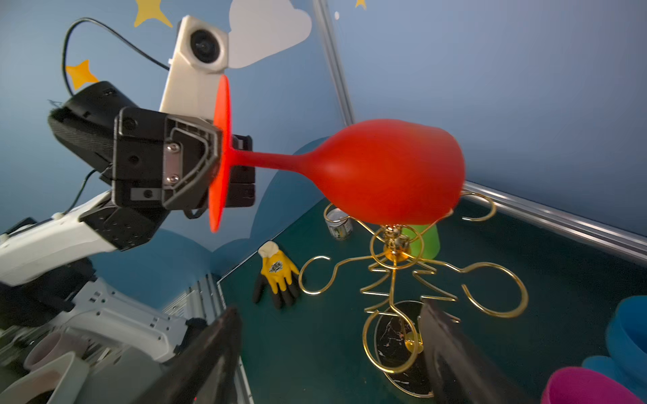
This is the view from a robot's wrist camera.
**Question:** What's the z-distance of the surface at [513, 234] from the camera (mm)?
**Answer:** 551

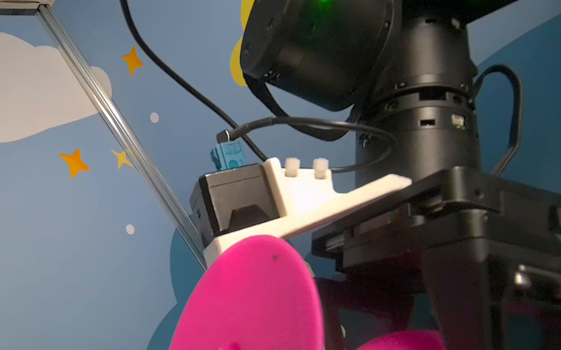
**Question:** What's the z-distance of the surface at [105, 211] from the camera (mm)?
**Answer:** 658

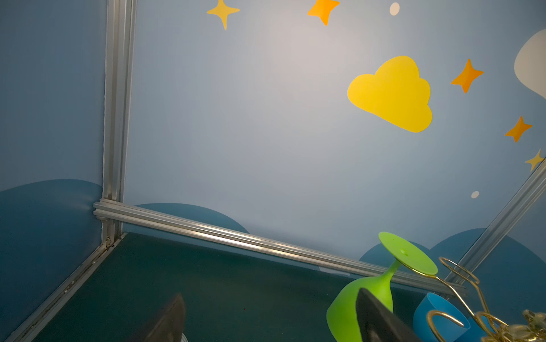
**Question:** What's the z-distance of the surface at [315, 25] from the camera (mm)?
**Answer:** 395

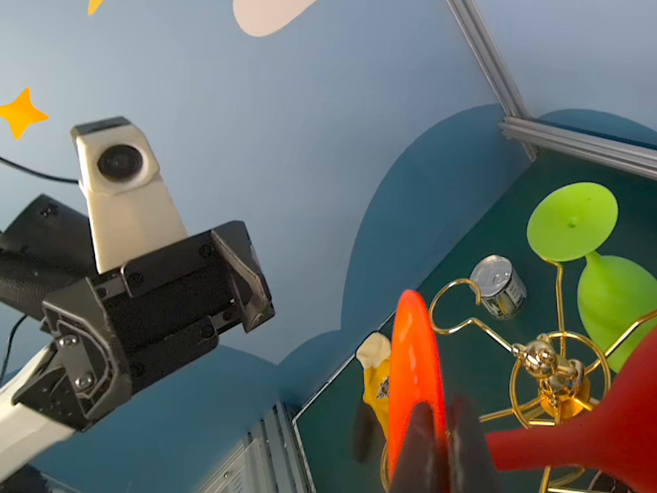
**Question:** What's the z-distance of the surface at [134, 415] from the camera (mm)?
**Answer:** 904

